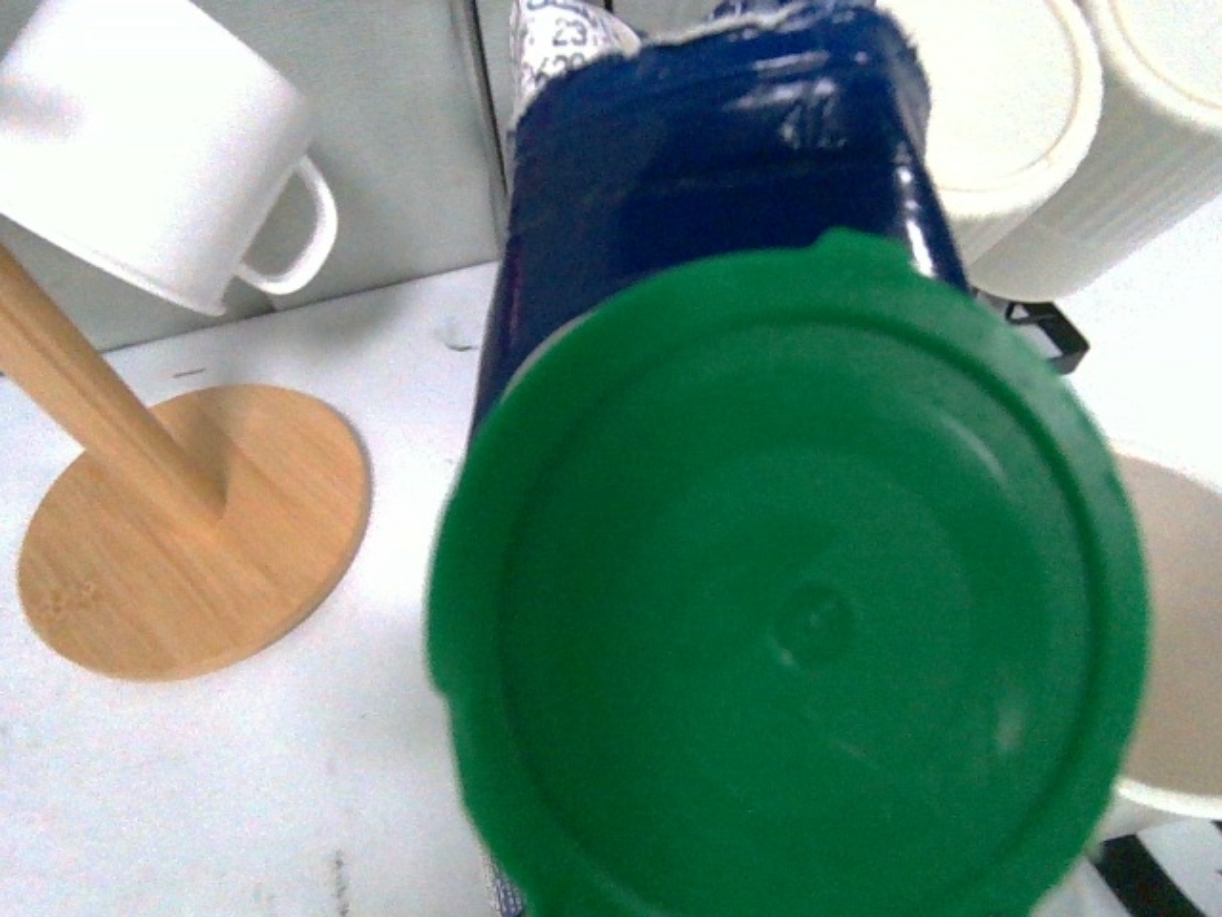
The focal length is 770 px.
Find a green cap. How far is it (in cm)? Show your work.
Location: (787, 602)
Edges: (434, 574), (1142, 574)
Span in the image = 1142 − 434 = 708 px
True span ≈ 5.6 cm
Distance from the camera = focal length × true span ÷ span in the image = 770 × 5.6 ÷ 708 = 6.1 cm
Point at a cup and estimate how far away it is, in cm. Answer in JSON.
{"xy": [155, 138], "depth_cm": 18.3}
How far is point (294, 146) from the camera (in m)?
0.213
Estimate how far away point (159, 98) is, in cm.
18.2
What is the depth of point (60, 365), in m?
0.208
